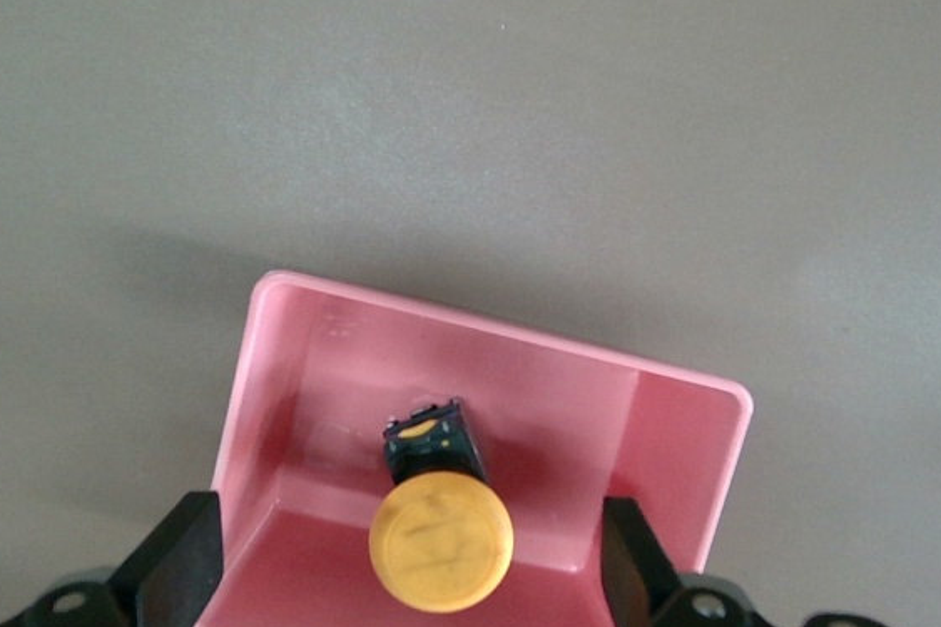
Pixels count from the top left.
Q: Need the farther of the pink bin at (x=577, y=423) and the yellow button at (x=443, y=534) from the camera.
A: the pink bin
